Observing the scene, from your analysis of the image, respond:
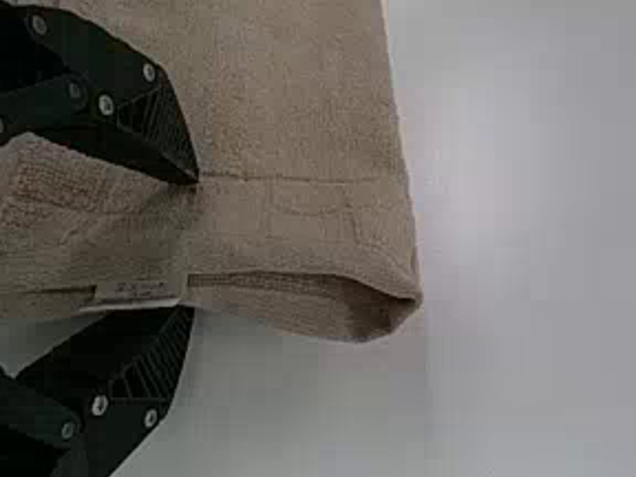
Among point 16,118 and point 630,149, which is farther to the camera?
point 630,149

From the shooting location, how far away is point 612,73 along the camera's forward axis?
0.367 metres

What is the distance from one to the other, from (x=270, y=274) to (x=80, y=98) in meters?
0.099

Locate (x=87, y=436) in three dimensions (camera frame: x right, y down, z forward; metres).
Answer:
(-0.059, 0.051, 0.129)

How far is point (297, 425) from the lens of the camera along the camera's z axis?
18.1 centimetres

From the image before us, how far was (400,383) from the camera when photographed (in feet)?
0.653

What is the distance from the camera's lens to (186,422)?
0.563 feet

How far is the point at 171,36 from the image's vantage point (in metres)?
0.250

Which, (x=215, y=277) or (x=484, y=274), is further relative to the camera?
(x=484, y=274)

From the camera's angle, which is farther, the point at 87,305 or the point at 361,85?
the point at 361,85

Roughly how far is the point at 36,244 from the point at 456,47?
0.884 ft

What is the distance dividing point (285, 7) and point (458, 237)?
15.9cm

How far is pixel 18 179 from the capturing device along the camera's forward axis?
0.660 ft

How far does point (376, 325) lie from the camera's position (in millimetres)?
206

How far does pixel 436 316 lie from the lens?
0.717ft

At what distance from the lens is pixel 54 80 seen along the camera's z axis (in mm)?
130

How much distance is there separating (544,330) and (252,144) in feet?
0.566

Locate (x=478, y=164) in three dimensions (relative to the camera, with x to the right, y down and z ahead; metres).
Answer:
(0.094, -0.043, 0.272)

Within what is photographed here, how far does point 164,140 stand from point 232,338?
0.078 m

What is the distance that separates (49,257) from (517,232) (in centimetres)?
22.3

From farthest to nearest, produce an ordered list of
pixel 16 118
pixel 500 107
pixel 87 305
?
pixel 500 107, pixel 87 305, pixel 16 118

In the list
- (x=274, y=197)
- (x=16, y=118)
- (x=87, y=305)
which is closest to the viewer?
(x=16, y=118)

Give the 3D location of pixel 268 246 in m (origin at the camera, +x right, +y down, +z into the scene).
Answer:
(-0.020, 0.003, 0.207)
